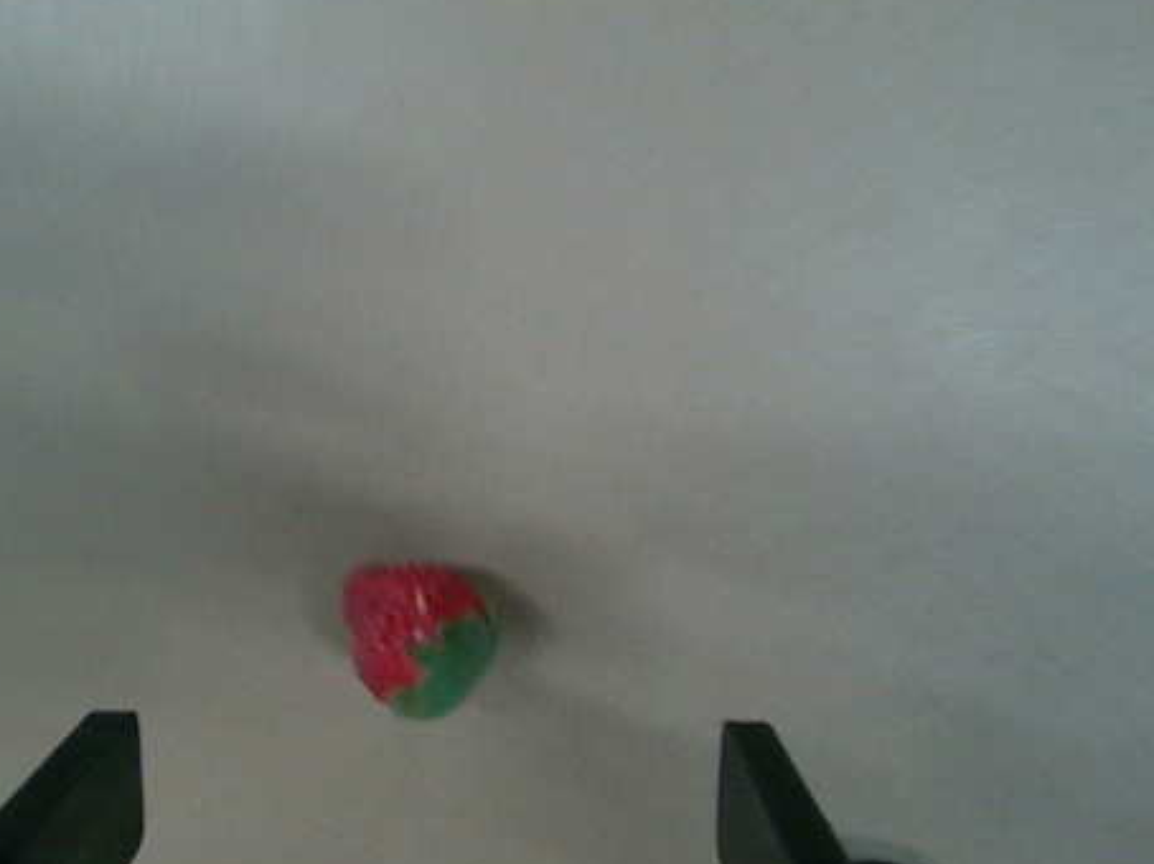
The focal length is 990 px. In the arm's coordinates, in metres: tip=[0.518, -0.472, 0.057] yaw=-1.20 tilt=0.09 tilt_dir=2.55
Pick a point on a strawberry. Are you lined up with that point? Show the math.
Strawberry: at (420, 621)
Going straight down, the gripper lands at: (457, 678)
Error right in the image ~ -0.008 m
Error up in the image ~ 0.013 m
Image right, in the arm's axes = (cos(yaw), sin(yaw)) = (cos(-1.20), sin(-1.20)) = (0.362, -0.932)
Image up, in the arm's axes = (-sin(yaw), cos(yaw)) = (0.932, 0.362)
Move = error right * image right + error up * image up = -0.008 * (0.362, -0.932) + 0.013 * (0.932, 0.362) = (0.009, 0.012) m
New position = tip + move = (0.518, -0.472) + (0.009, 0.012) = (0.527, -0.460) m
Length of the move = sqrt(0.009**2 + 0.012**2) = 0.015 m
Lined up (within 0.02 m)? 0.015 < 0.02, so yes
